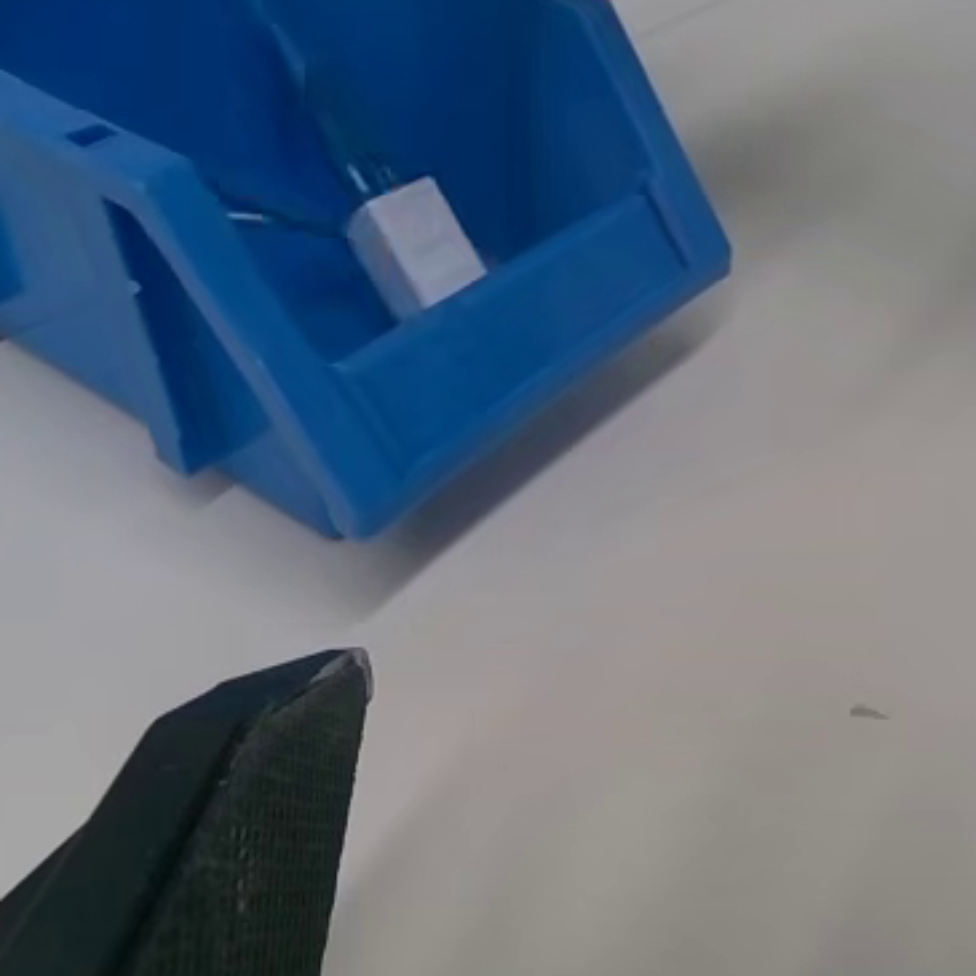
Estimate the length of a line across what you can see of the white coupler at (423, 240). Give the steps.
True size ≈ 2.4 cm
Opposite edges: (366, 273), (457, 221)
Apparent size = √((457 - 366)² + (273 - 221)²) = 105 px
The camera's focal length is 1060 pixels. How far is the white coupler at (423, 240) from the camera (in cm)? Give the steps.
Distance = focal length · true size / apparent size = 1060 · 2.4 / 105 = 24.2 cm
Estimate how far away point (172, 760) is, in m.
0.073
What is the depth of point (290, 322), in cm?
17.1
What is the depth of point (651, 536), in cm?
22.4
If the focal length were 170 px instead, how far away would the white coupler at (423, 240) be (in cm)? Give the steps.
Distance = focal length · true size / apparent size = 170 · 2.4 / 105 = 3.9 cm
